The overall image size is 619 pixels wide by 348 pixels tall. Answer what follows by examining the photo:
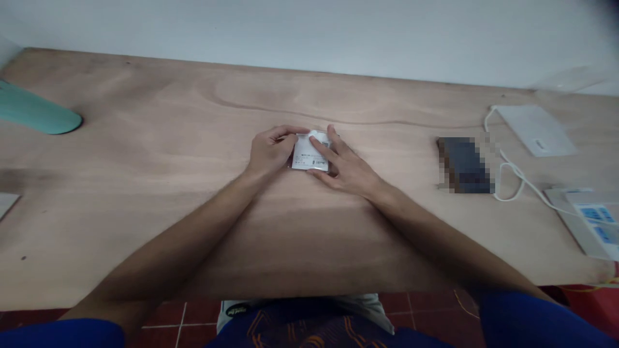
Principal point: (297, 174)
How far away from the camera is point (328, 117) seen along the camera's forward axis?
33.7 cm

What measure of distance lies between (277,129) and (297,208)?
0.572ft

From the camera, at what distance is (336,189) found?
0.840ft

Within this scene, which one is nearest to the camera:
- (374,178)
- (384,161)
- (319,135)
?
(374,178)

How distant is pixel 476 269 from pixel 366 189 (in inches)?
8.03

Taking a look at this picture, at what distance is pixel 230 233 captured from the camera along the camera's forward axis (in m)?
0.240

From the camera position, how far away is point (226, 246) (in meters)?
0.235

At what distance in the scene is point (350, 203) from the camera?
0.276 meters

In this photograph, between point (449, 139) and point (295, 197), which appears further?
point (449, 139)

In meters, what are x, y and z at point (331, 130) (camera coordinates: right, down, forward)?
(0.060, -0.102, 0.268)

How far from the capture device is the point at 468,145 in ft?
1.100

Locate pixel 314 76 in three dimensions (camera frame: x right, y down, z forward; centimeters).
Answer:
(4.3, -32.1, 37.7)

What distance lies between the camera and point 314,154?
27.6 centimetres

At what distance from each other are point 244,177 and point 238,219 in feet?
0.311

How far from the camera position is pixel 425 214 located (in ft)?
0.763

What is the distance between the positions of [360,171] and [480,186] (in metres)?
0.260

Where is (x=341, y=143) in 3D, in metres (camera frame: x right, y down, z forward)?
(0.075, -0.069, 0.258)

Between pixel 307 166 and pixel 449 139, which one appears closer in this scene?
pixel 307 166

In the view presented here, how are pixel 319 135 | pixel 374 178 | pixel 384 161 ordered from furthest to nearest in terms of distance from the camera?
pixel 384 161
pixel 319 135
pixel 374 178

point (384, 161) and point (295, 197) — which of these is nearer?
point (295, 197)

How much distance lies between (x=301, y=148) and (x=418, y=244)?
0.278 m

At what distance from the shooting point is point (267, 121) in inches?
12.58

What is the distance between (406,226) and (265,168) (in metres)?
0.249
